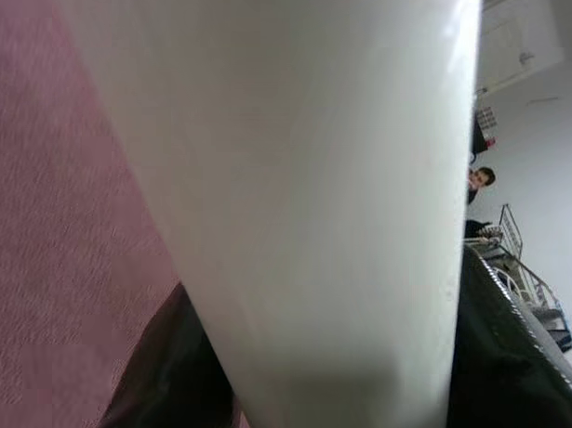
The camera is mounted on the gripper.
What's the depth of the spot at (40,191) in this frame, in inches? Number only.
7
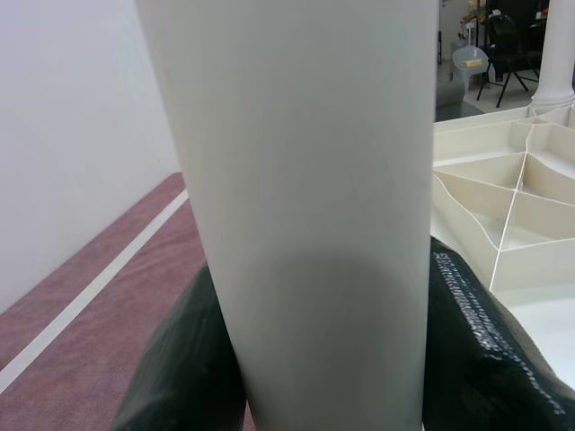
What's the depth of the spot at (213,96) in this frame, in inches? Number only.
2
